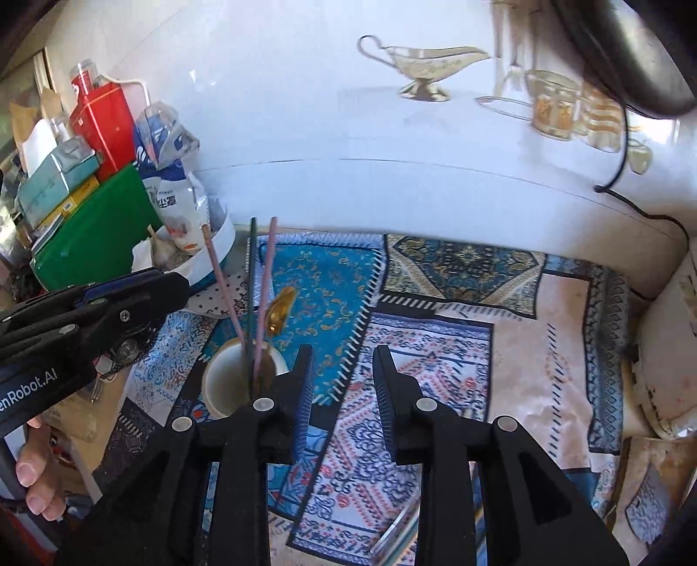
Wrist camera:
What distance is point (x=267, y=348) from the camera at, in m? Return JSON.
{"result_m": 0.250}
Which lies at the greater depth: point (x=302, y=240) or point (x=414, y=141)? Return JSON.
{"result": "point (x=302, y=240)"}
Point (x=335, y=152) is how far from the camera, in m? Return JSON.
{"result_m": 0.316}
